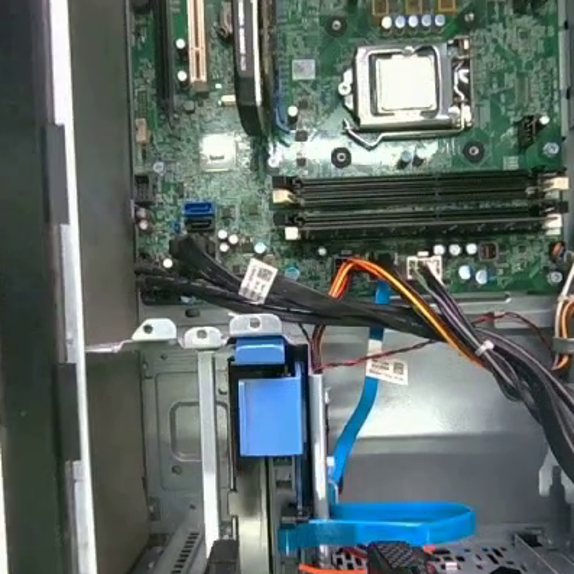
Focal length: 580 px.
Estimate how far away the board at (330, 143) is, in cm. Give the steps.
Actual size ≈ 24.3 cm
Edges: (135, 143), (560, 143)
Size in the image = 560 - 135 = 425 px
Depth = focal length × actual size / size in the image = 580 × 24.3 / 425 = 33.2 cm
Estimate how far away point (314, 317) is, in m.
0.27
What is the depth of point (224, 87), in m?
0.33
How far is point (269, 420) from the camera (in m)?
0.20
